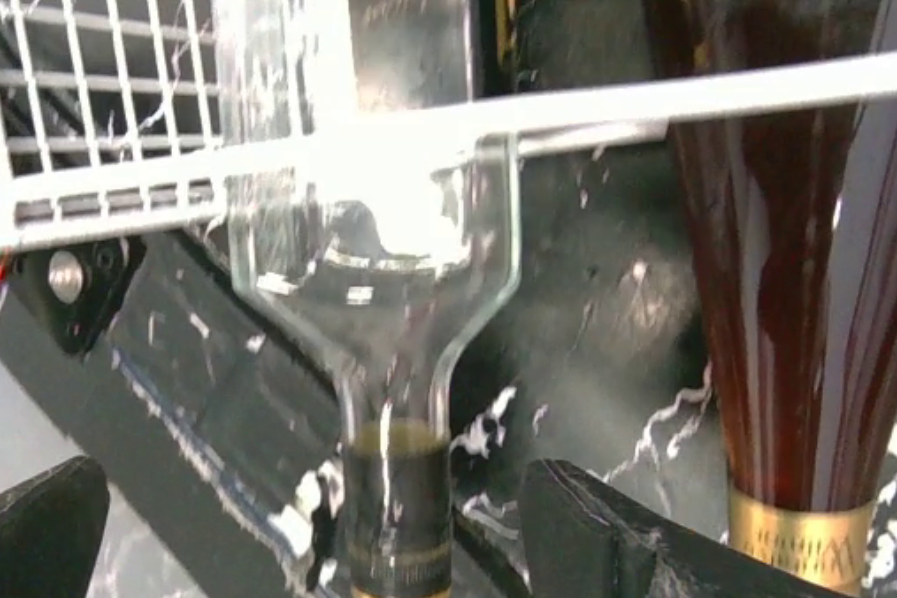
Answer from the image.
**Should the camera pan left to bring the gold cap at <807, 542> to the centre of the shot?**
no

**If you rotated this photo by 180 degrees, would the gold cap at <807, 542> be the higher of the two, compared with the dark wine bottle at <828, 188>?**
yes

